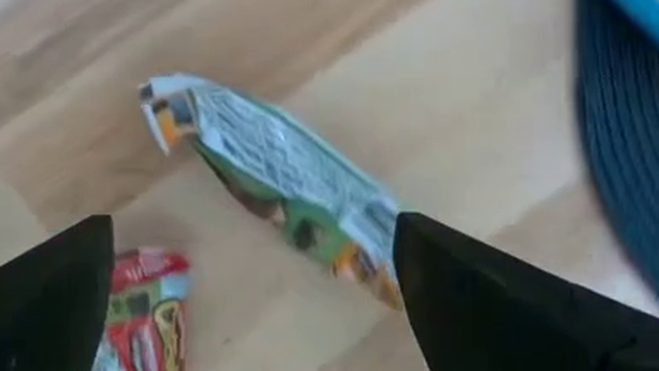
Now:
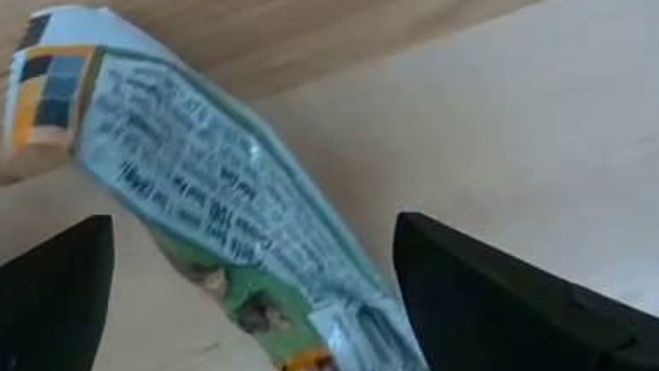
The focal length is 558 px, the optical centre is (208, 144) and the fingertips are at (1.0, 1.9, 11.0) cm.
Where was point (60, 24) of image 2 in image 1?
[159, 86]
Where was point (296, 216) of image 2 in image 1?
[313, 160]
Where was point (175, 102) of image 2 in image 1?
[234, 106]
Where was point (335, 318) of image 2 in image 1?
[354, 219]
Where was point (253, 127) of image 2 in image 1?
[276, 114]
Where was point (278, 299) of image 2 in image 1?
[317, 219]
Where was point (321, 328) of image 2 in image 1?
[348, 230]
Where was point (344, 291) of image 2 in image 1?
[353, 198]
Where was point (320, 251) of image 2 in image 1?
[332, 178]
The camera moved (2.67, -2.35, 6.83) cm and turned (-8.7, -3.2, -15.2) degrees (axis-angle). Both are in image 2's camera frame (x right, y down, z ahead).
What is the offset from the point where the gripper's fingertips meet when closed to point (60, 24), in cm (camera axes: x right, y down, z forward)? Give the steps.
In image 1: (159, 86)
Lens distortion: small
Without the rotation = (159, 86) rotated by (8.7, 3.2, 15.2) degrees = (218, -8)
Disparity in x = 218 − 60 = 158 px
Pixels from centre = 218 − 208 = 10 px
Depth = (focal length × move right − pixels from centre × move ahead) ÷ disparity = (558 × 2.67 − 10 × 6.83) ÷ 158 = (1489.86 − 68.3) ÷ 158 = 1421.56 ÷ 158 = 9.0 cm
Right of the camera = (x − centre x) × depth ÷ focal length = (60 − 208) × 9.0 ÷ 558 = -2.4 cm
Down from the camera = (y − centre y) × depth ÷ focal length = (24 − 144) × 9.0 ÷ 558 = -1.9 cm
From the fingertips = (right, down, depth) − fingertips = (-2.4, -1.9, 9.0) − (1.0, 1.9, 11.0) = (-3.4, -3.8, -2.0) cm
Would the fingertips close on that exact spot? no
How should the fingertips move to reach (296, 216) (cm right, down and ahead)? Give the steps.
In image 1: (313, 160)
Lens distortion: small
Without the rotation = (313, 160) rotated by (8.7, 3.2, 15.2) degrees = (349, 107)
Disparity in y = 107 − 216 = -109 px
Pixels from centre = 107 − 144 = -37 px
Depth = (focal length × move down − pixels from centre × move ahead) ÷ disparity = (558 × (-2.35) − (-37) × 6.83) ÷ (-109) = (-1311.3 − (-252.71)) ÷ (-109) = -1058.59 ÷ (-109) = 9.7 cm
Right of the camera = (x − centre x) × depth ÷ focal length = (296 − 208) × 9.7 ÷ 558 = 1.5 cm
Down from the camera = (y − centre y) × depth ÷ focal length = (216 − 144) × 9.7 ÷ 558 = 1.3 cm
From the fingertips = (right, down, depth) − fingertips = (1.5, 1.3, 9.7) − (1.0, 1.9, 11.0) = (0.5, -0.6, -1.3) cm
Would the fingertips close on that exact spot? maybe
